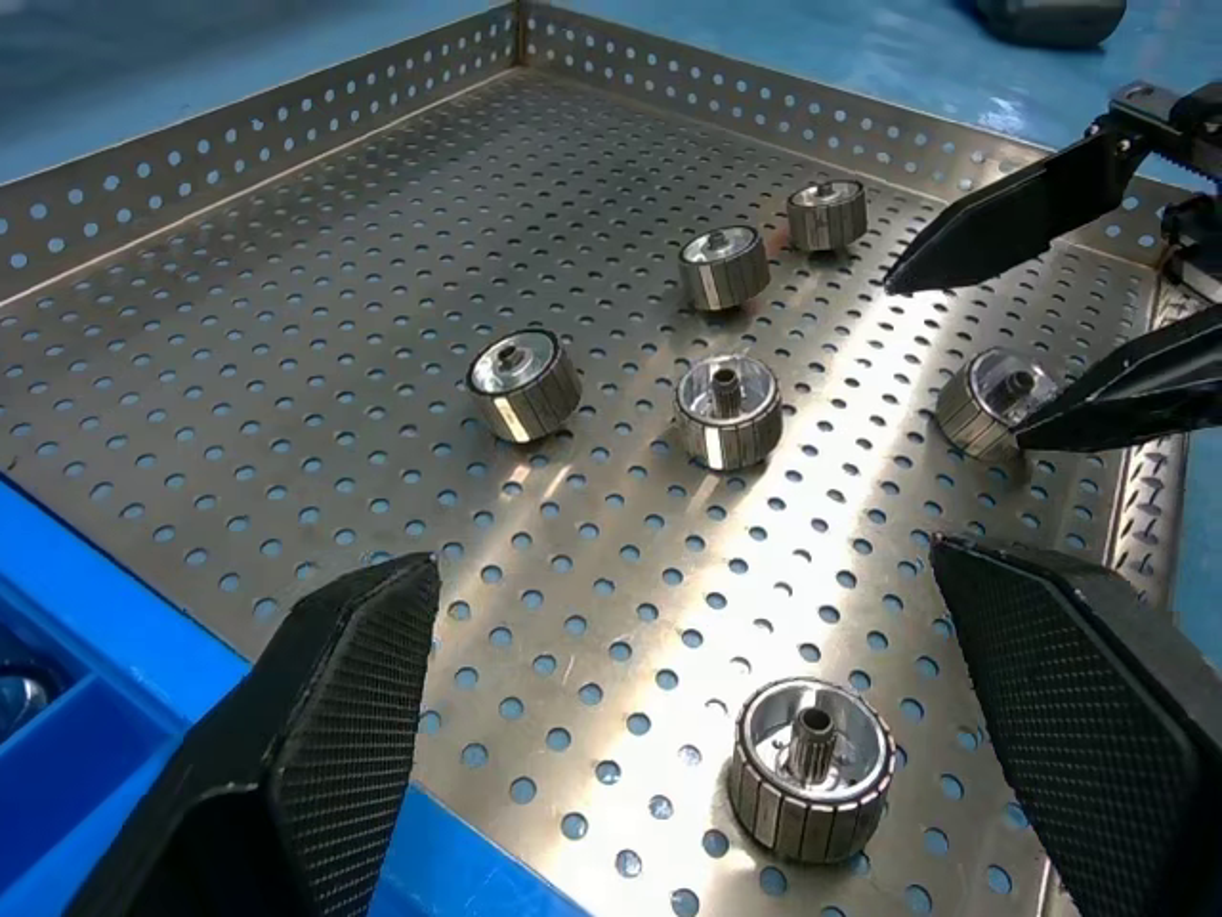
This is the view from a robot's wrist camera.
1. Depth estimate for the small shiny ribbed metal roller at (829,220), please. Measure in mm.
Approx. 338 millimeters.
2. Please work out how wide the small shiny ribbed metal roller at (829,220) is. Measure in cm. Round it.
Approx. 4 centimeters.
